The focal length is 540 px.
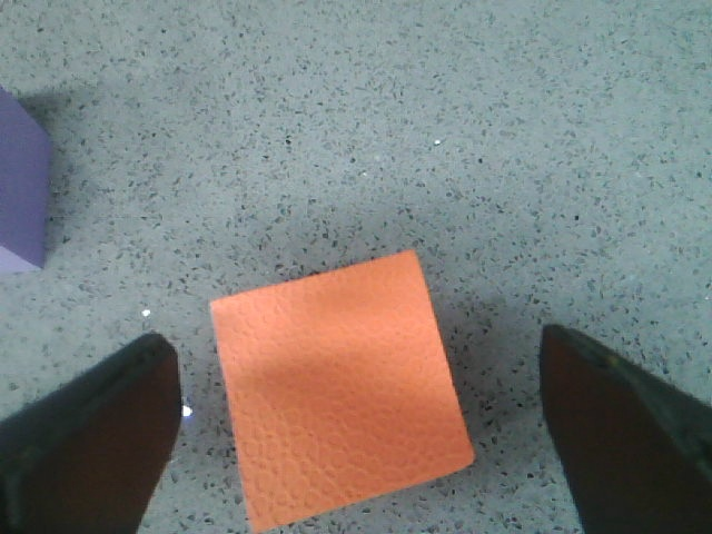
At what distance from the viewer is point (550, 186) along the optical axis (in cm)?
23.0

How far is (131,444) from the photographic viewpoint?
86 mm

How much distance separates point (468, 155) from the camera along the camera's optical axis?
0.769 ft

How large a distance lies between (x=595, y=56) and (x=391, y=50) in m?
0.094

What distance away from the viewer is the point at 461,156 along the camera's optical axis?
9.23 inches

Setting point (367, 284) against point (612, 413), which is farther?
point (367, 284)

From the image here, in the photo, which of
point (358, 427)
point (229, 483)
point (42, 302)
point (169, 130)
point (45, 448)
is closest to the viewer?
point (45, 448)

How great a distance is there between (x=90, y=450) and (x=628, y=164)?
0.750 feet

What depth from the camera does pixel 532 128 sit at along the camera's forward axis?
239mm

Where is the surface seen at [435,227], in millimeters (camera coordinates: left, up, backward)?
(-32, 6, -223)

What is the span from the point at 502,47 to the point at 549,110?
3.8 cm

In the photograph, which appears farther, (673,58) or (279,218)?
(673,58)

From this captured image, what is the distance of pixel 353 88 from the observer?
0.803 feet

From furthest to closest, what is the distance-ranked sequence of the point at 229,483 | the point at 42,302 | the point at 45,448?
1. the point at 42,302
2. the point at 229,483
3. the point at 45,448

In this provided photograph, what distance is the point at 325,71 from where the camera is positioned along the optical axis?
0.248 meters

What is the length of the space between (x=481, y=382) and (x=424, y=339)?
0.223 ft

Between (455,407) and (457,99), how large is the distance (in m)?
0.149

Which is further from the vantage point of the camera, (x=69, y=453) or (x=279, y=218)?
(x=279, y=218)

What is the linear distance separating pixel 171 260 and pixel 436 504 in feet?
0.436

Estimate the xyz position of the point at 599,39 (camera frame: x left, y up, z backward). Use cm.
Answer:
(-11.3, 9.5, -25.6)

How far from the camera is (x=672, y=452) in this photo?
0.070m

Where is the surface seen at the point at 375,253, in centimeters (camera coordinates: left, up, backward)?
(-0.7, -0.4, -21.9)

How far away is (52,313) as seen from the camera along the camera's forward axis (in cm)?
20.8
